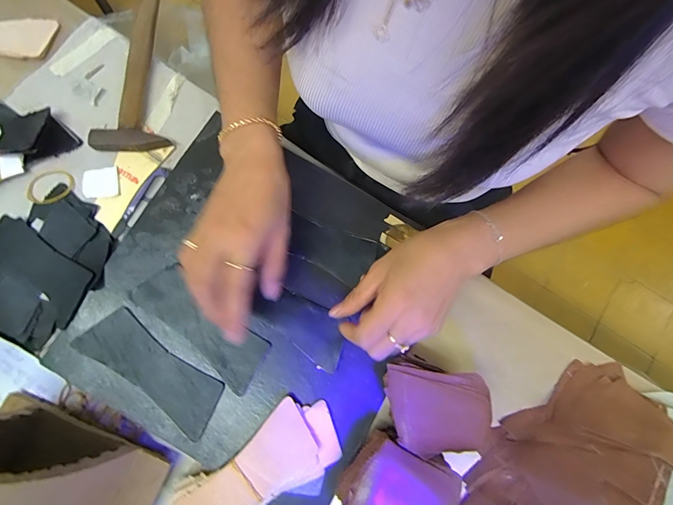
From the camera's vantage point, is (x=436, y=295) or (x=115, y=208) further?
(x=115, y=208)

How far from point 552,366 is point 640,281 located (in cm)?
108.7

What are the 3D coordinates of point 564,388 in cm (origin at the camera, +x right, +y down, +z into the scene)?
(24.1, 14.4, 37.5)

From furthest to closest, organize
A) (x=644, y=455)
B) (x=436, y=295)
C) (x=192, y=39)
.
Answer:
1. (x=192, y=39)
2. (x=644, y=455)
3. (x=436, y=295)

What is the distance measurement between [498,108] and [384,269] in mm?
144

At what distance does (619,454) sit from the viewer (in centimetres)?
33.1

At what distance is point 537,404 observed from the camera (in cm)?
37.1

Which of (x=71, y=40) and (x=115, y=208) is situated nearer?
(x=115, y=208)

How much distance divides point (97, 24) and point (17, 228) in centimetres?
26.1

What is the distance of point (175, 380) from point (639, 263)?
147.1 centimetres

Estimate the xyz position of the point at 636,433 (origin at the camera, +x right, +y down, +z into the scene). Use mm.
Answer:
(288, 174, 340)

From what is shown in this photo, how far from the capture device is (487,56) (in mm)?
191

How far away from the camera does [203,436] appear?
0.326 meters

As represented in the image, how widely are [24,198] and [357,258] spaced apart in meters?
0.364

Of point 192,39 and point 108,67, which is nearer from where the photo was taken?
point 108,67

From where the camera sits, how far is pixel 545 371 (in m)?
0.385

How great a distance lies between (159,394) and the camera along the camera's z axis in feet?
1.078

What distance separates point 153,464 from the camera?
1.057ft

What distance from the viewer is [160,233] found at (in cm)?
36.0

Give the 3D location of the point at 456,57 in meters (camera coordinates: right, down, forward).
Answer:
(0.068, -0.110, 0.201)

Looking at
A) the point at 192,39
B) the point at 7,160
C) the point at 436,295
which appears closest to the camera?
the point at 436,295

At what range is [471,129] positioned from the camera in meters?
0.212

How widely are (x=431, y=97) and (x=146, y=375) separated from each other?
336 millimetres
